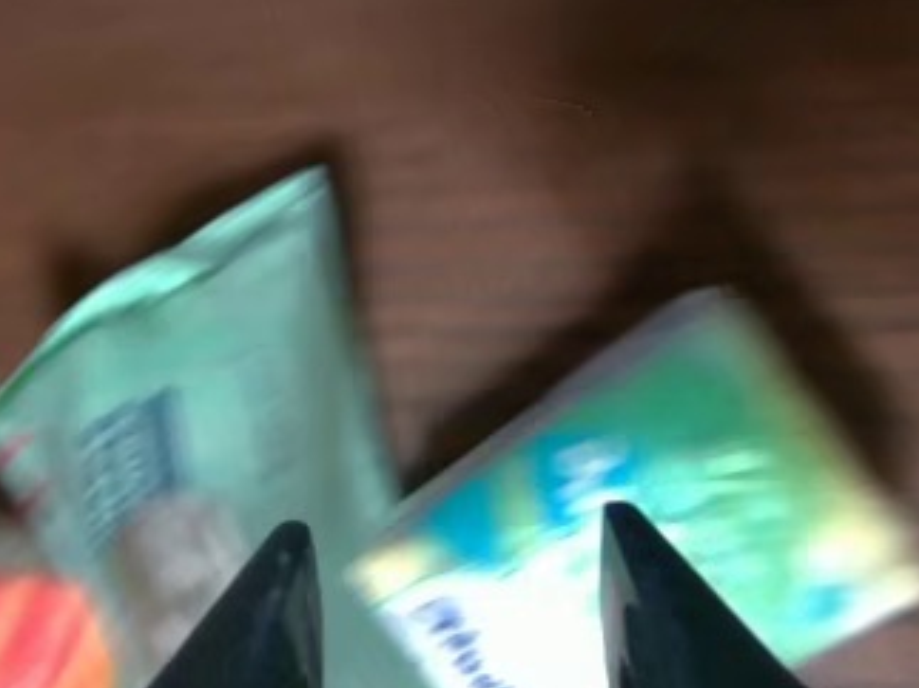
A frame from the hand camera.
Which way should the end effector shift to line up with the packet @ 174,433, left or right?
Left.
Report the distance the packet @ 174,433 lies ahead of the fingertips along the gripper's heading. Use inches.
1.9in.
